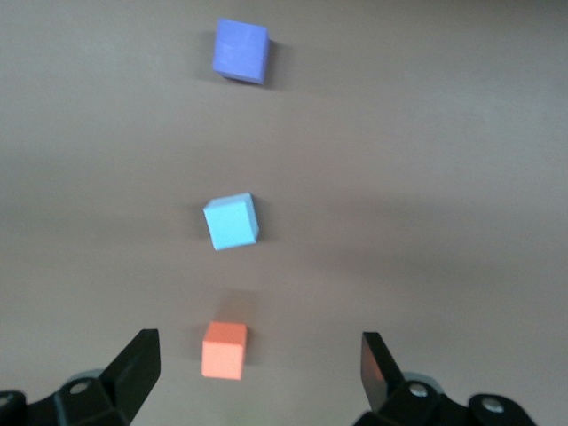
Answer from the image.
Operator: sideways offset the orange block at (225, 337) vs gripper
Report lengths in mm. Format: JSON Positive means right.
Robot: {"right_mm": -83}
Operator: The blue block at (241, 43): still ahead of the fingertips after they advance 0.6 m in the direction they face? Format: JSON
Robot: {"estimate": false}
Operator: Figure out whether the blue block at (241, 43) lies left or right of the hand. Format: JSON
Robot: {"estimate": "left"}
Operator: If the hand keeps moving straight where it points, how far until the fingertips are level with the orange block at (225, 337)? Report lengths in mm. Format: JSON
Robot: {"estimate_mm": 369}
